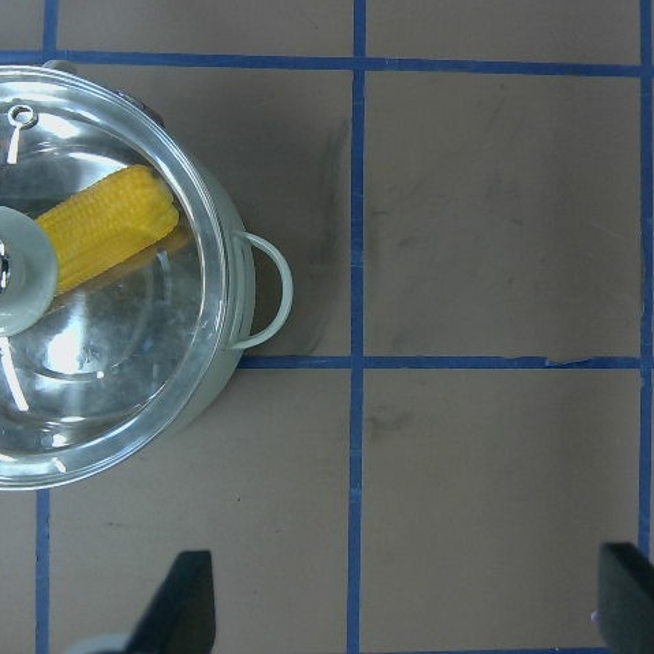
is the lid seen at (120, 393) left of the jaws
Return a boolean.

true

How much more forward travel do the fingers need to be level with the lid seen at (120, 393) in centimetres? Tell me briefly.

27 cm or so.

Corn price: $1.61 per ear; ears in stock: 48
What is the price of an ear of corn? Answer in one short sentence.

An ear of corn costs $1.61.

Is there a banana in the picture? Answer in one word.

No

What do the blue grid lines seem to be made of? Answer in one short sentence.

They seem to be made of tape.

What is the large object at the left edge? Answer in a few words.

A pot with a lid

